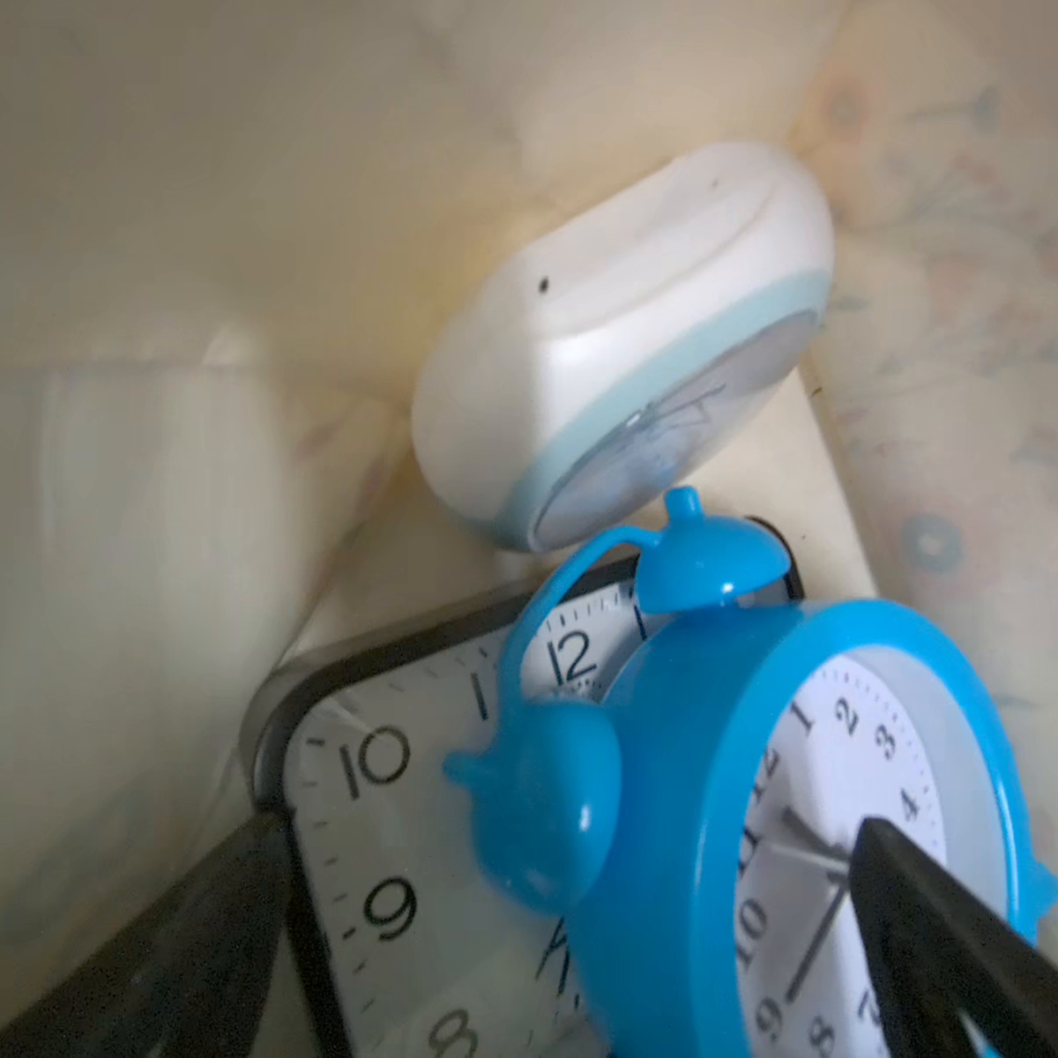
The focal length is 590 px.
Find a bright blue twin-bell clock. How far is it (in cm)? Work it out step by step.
Position in the image: (862, 689)
Endpoints: (565, 922), (950, 641)
Span in the image = √((950 - 565)² + (922 - 641)²) = 477 px
Real span ≈ 10.1 cm
Distance from the camera = focal length · real span / span in the image = 590 · 10.1 / 477 = 12.5 cm
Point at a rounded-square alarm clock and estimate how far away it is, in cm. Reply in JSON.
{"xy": [639, 328], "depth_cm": 8.4}
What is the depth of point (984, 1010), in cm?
6.7
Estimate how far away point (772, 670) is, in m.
0.11
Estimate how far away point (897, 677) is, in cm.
13.7
